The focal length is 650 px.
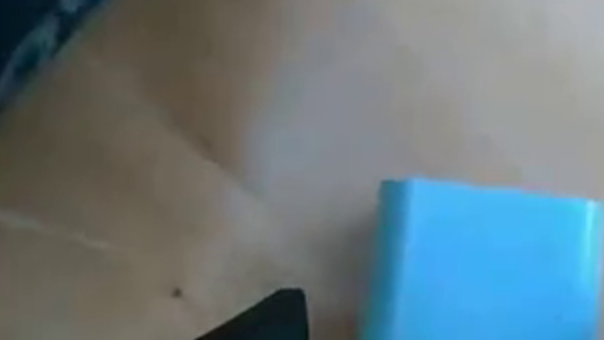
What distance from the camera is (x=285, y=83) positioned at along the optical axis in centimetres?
14.0

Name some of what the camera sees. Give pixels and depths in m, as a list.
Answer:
- small light-blue plug charger [485, 337]: 0.098 m

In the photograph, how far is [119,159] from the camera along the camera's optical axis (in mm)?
140

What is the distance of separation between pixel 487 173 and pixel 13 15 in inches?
3.44

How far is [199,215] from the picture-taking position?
0.449 feet

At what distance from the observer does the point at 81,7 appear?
0.374ft

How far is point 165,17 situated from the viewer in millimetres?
145

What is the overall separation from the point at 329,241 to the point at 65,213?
0.053 meters

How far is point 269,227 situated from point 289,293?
0.034m

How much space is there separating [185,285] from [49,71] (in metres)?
0.052

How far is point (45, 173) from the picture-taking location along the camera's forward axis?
141 mm

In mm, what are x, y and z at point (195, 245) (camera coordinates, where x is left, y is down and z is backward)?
(21, 15, -136)

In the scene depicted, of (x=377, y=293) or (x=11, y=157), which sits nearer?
(x=377, y=293)

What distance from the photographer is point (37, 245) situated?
0.455 feet

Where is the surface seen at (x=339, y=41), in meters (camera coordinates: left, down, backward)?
(-0.008, -0.027, -0.141)

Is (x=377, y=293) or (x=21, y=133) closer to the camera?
(x=377, y=293)

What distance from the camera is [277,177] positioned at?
0.137m
